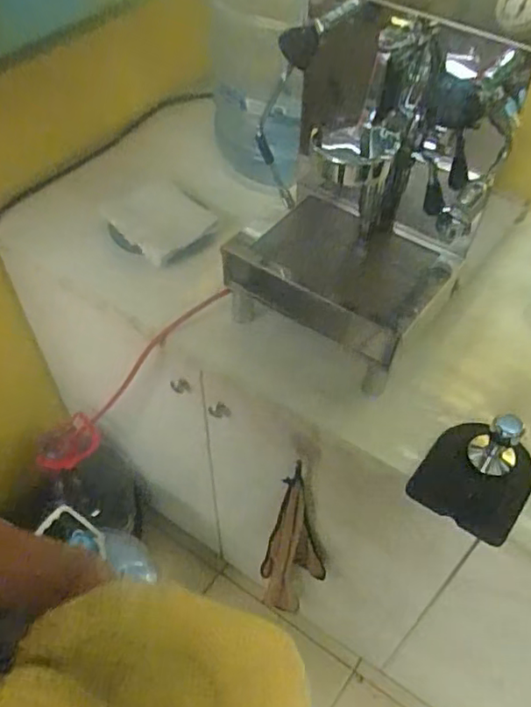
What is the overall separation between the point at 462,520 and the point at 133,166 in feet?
2.75

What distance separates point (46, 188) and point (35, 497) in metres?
0.63

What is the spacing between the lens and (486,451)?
2.426 feet

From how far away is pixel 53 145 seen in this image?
3.340ft

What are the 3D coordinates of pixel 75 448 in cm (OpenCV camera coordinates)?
(-39.9, 20.5, 125.5)

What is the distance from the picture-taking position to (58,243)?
3.335 feet

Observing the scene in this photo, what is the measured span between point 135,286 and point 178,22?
42.4 cm

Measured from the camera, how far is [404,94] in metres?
0.68

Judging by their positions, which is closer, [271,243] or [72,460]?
[271,243]

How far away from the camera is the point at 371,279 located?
0.82 meters

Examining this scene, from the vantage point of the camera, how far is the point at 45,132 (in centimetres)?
97.9

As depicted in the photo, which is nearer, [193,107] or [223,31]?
[223,31]

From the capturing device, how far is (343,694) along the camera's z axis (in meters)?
1.34

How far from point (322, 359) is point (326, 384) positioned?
36 millimetres

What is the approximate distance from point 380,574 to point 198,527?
0.54 m

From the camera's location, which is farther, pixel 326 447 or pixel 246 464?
pixel 246 464

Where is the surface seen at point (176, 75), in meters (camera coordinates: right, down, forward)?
(-0.159, -0.488, 1.144)

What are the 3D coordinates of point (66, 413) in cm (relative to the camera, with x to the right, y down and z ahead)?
(-45.7, 14.1, 137.6)

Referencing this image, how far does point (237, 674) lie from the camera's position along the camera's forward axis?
432 mm

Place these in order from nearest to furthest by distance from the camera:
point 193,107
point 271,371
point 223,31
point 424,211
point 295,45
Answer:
point 295,45, point 424,211, point 271,371, point 223,31, point 193,107

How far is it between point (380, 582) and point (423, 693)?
0.48 meters

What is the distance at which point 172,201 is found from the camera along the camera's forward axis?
105.8 cm

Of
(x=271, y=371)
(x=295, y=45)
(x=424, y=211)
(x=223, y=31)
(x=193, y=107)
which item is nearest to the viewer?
(x=295, y=45)
